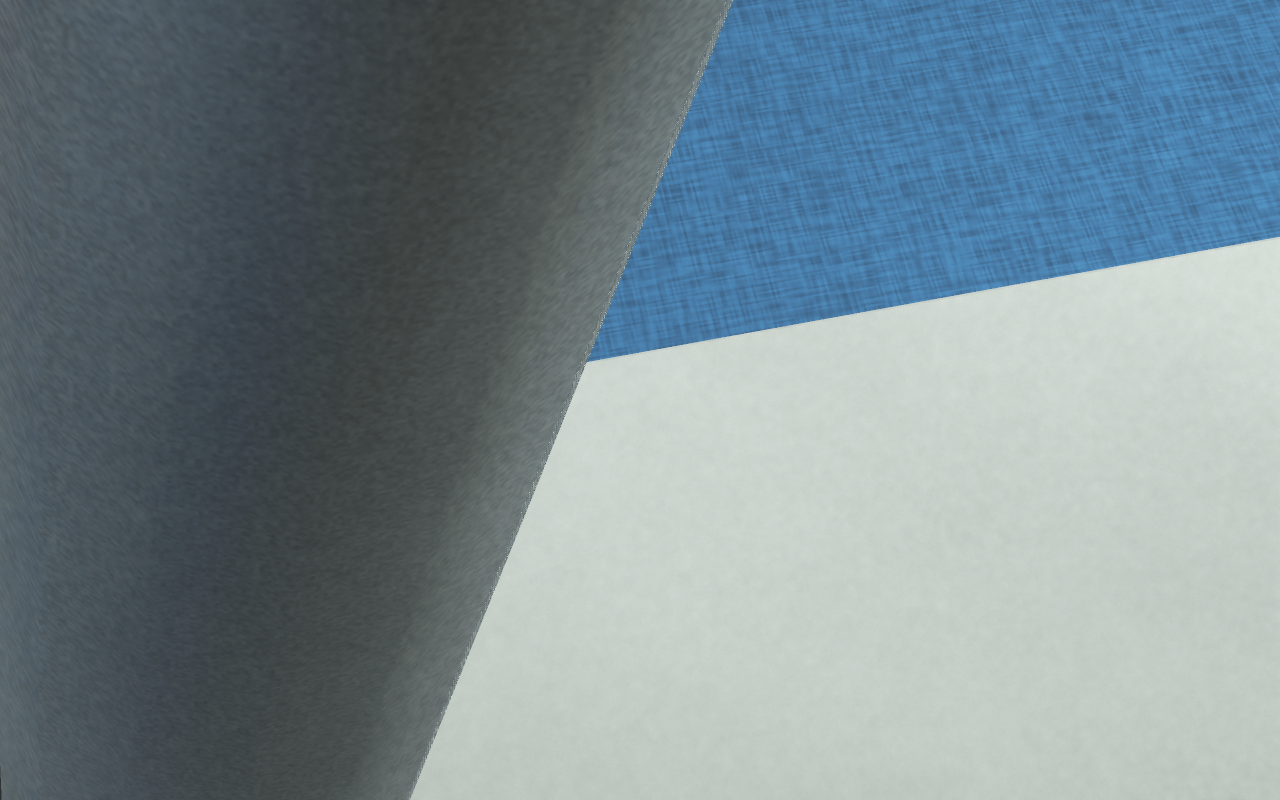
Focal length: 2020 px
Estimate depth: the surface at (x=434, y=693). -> 0.276 m
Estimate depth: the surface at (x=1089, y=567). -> 0.600 m
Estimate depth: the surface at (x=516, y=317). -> 0.188 m
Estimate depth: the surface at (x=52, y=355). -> 0.200 m
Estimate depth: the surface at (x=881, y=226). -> 1.796 m
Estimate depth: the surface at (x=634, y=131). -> 0.175 m
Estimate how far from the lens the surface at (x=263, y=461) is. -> 0.200 m
